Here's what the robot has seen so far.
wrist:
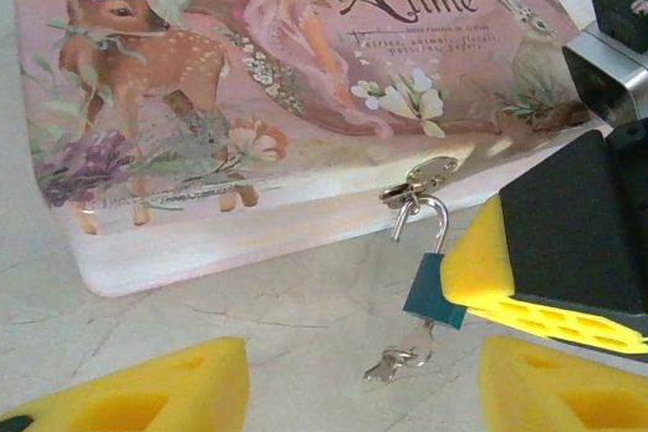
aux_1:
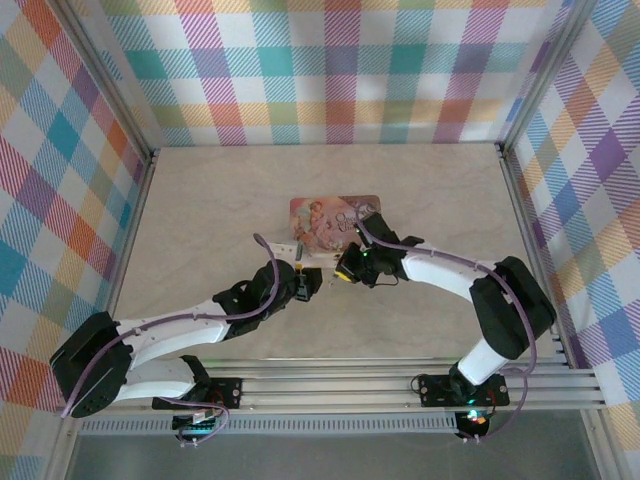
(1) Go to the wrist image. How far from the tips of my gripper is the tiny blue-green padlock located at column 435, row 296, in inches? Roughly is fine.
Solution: 3 inches.
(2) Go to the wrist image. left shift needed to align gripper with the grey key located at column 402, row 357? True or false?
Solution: False.
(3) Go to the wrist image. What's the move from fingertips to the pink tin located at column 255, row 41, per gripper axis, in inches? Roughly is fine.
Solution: 1 inch to the left, 2 inches up, 4 inches forward.
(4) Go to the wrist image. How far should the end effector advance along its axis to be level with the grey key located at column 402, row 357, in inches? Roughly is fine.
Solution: 4 inches.
